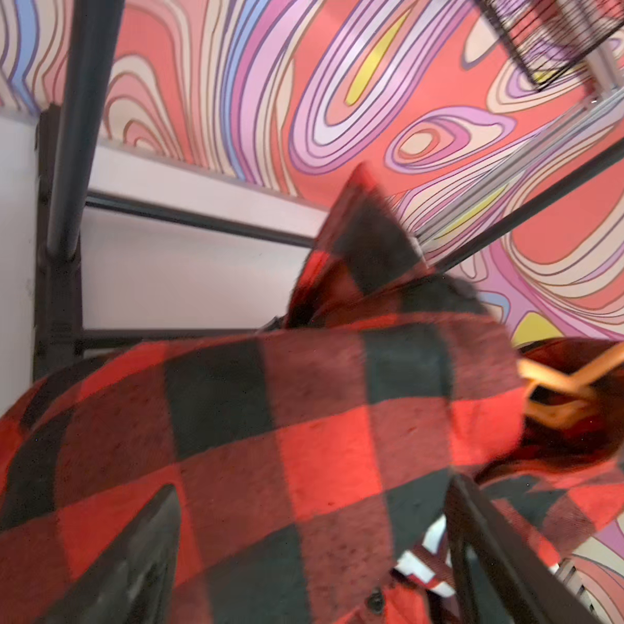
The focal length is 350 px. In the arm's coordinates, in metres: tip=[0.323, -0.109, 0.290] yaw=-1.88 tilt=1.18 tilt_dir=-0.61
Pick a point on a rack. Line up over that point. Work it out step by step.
Rack: pixel (69, 124)
Going straight down, the gripper lands at: (227, 519)
Offset right in the image ≈ -0.111 m
Offset up in the image ≈ 0.203 m
Image right, in the arm's axes = (cos(yaw), sin(yaw)) = (cos(-1.88), sin(-1.88)) = (-0.304, -0.953)
Image up, in the arm's axes = (-sin(yaw), cos(yaw)) = (0.953, -0.304)
Move = offset right × image right + offset up × image up = -0.111 × (-0.304, -0.953) + 0.203 × (0.953, -0.304) = (0.227, 0.044) m
Target = tip + move = (0.323, -0.109) + (0.227, 0.044) = (0.550, -0.065) m
Length of the move = √(0.227² + 0.044²) = 0.231 m
Lined up before moving (within 0.02 m)? 0.231 ≥ 0.02, so no
